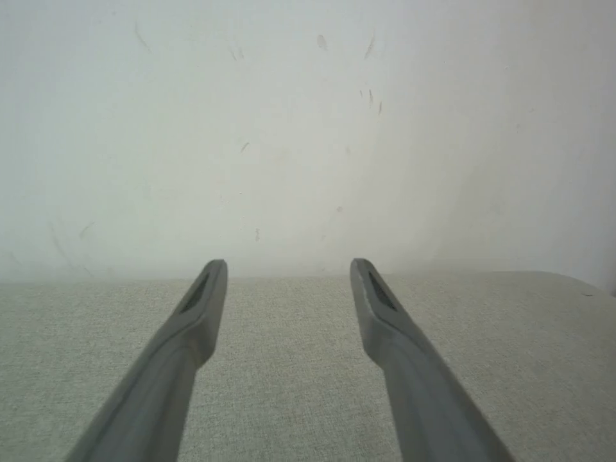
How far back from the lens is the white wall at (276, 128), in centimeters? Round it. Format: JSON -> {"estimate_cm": 41}
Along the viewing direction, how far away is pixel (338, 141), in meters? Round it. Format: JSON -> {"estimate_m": 0.44}
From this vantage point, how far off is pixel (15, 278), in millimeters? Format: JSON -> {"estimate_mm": 415}
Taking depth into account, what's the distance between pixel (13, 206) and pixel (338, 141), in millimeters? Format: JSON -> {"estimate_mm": 423}
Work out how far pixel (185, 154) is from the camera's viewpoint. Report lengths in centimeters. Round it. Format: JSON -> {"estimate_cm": 40}
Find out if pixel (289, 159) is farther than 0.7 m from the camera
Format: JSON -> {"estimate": false}
